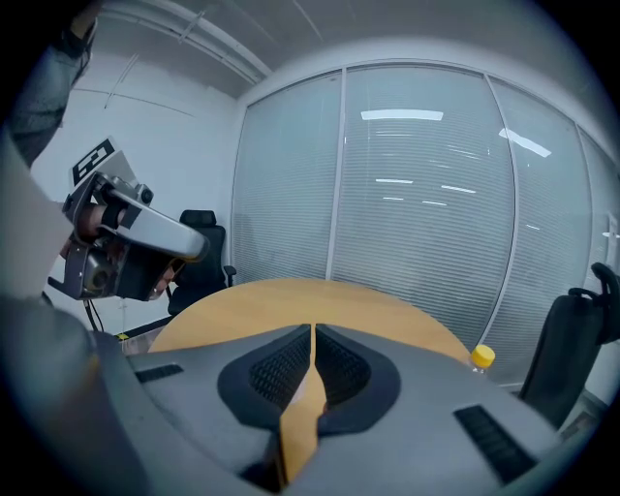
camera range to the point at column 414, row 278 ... 0.70 m
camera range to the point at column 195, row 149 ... 1.00 m
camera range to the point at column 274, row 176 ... 1.04 m
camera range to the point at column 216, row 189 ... 1.29 m
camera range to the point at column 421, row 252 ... 0.67 m
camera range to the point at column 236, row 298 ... 0.56 m
